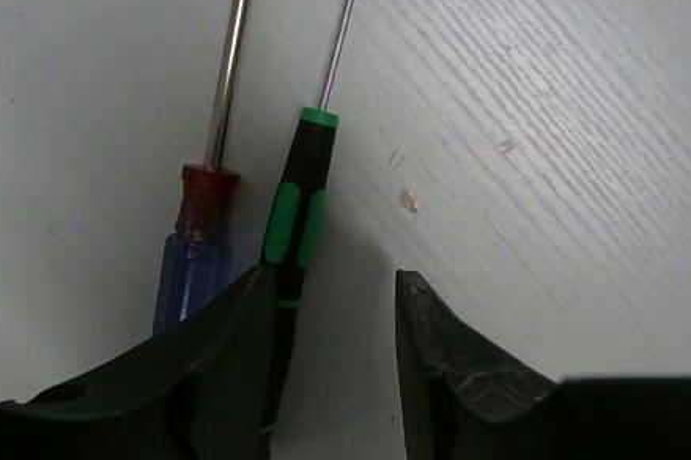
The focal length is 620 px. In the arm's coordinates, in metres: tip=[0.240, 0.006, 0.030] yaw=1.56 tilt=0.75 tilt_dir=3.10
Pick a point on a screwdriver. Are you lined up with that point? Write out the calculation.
Screwdriver: at (288, 246)
Where the gripper would land if lowered vertically: (333, 266)
Gap right in the image ≈ -0.011 m
Gap up in the image ≈ 0.008 m
Image right, in the arm's axes = (cos(yaw), sin(yaw)) = (cos(1.56), sin(1.56)) = (0.011, 1.000)
Image up, in the arm's axes = (-sin(yaw), cos(yaw)) = (-1.000, 0.011)
Move = gap right · image right + gap up · image up = -0.011 · (0.011, 1.000) + 0.008 · (-1.000, 0.011) = (-0.008, -0.011) m
Target = tip + move = (0.240, 0.006) + (-0.008, -0.011) = (0.232, -0.005) m
Distance to move = √((-0.008)² + (-0.011)²) = 0.014 m
Lined up (within 0.02 m)? 0.014 < 0.02, so yes
